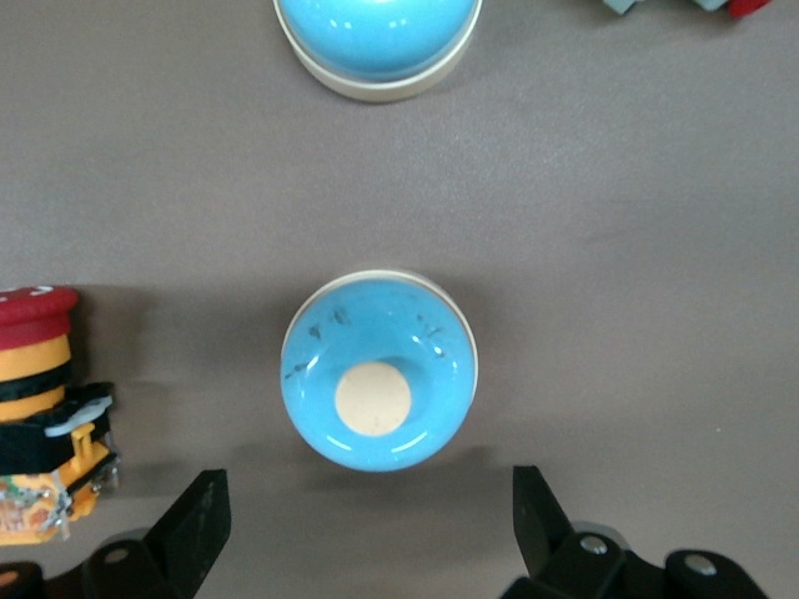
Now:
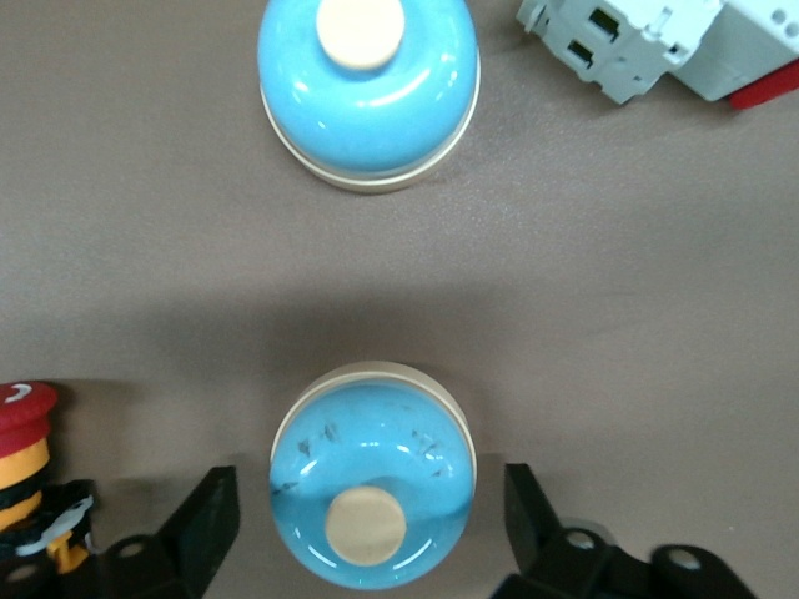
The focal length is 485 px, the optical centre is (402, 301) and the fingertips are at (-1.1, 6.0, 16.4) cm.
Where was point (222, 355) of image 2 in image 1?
[234, 262]
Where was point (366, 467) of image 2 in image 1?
[374, 347]
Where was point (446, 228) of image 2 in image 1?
[451, 140]
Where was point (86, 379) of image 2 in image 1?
[104, 285]
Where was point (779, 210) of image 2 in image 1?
[774, 118]
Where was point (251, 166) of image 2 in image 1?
[261, 74]
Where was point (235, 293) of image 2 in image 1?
[246, 202]
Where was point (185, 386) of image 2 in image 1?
[198, 293]
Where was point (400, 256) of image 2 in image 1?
[406, 166]
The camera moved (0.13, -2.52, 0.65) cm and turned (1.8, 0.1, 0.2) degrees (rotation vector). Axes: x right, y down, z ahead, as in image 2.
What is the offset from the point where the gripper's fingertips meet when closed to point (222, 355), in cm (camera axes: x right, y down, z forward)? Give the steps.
In image 1: (234, 262)
Lens distortion: small
Without the rotation = (234, 262) rotated by (-1.8, -0.1, -0.2) degrees = (233, 278)
Disparity in y = 278 − 355 = -77 px
Pixels from centre = 278 − 301 = -23 px
Depth = (focal length × move down − pixels from centre × move ahead) ÷ disparity = (485 × (-2.52) − (-23) × 0.65) ÷ (-77) = (-1222.2 − (-14.95)) ÷ (-77) = -1207.25 ÷ (-77) = 15.7 cm
Right of the camera = (x − centre x) × depth ÷ focal length = (222 − 402) × 15.7 ÷ 485 = -5.8 cm
Down from the camera = (y − centre y) × depth ÷ focal length = (355 − 301) × 15.7 ÷ 485 = 1.7 cm
From the fingertips = (right, down, depth) − fingertips = (-5.8, 1.7, 15.7) − (-1.1, 6.0, 16.4) = (-4.7, -4.3, -0.7) cm
Is that point where the fingertips would close? no
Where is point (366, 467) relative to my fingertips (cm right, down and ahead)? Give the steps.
In image 1: (374, 347)
Lens distortion: small
Without the rotation = (374, 347) rotated by (-1.8, -0.1, -0.2) degrees = (373, 363)
Disparity in y = 363 − 467 = -104 px
Pixels from centre = 363 − 301 = 62 px
Depth = (focal length × move down − pixels from centre × move ahead) ÷ disparity = (485 × (-2.52) − 62 × 0.65) ÷ (-104) = (-1222.2 − 40.3) ÷ (-104) = -1262.5 ÷ (-104) = 12.1 cm
Right of the camera = (x − centre x) × depth ÷ focal length = (366 − 402) × 12.1 ÷ 485 = -0.9 cm
Down from the camera = (y − centre y) × depth ÷ focal length = (467 − 301) × 12.1 ÷ 485 = 4.1 cm
From the fingertips = (right, down, depth) − fingertips = (-0.9, 4.1, 12.1) − (-1.1, 6.0, 16.4) = (0.2, -1.9, -4.3) cm
Is that point where the fingertips would close? no
